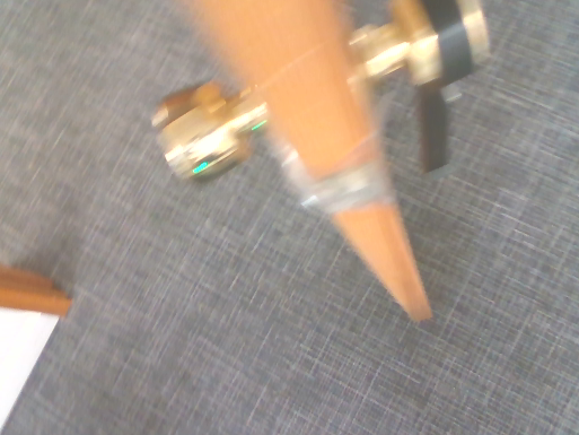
3D distance between the point at <518, 27> and the point at <261, 236>	2 feet
point-to-point distance the point at <357, 10>–the point at <89, 371>	3 feet
depth at the point at <492, 425>	4 feet
the point at <33, 235> ↔ the point at <492, 425> distance	3 feet
the point at <137, 197> camera distance	5 feet
depth at the point at <89, 371>	4 feet
